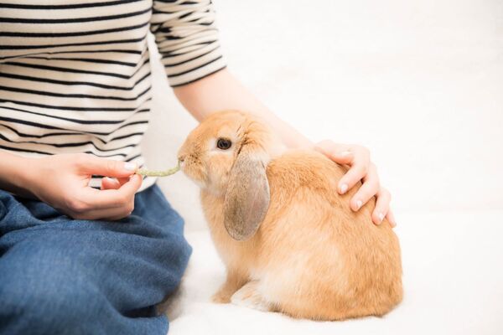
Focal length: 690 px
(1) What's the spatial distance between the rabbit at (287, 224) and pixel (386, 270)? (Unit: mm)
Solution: Approximately 127 millimeters.
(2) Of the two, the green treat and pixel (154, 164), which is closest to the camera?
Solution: The green treat.
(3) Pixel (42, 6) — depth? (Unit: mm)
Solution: Approximately 825 millimeters.
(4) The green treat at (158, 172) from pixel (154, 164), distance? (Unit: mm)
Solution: Approximately 359 millimeters.
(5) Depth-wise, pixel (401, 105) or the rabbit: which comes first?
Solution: The rabbit.
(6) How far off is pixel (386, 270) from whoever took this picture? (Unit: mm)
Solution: Approximately 807 millimeters.
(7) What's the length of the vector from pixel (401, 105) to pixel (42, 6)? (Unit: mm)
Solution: Approximately 642 millimeters.
